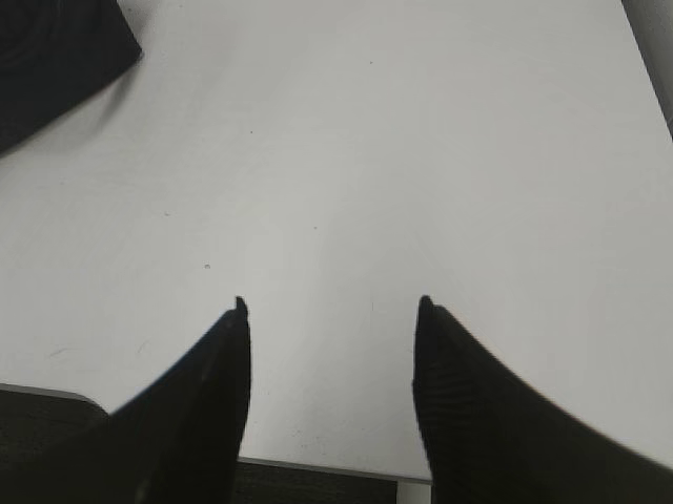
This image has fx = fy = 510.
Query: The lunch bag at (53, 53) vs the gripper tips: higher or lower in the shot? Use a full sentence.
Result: In the shot, the lunch bag at (53, 53) appears higher than the gripper tips.
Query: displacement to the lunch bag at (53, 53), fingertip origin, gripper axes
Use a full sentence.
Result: The hand-frame displacement from the fingertips to the lunch bag at (53, 53) is 21 centimeters left, 3 centimeters up and 33 centimeters forward.
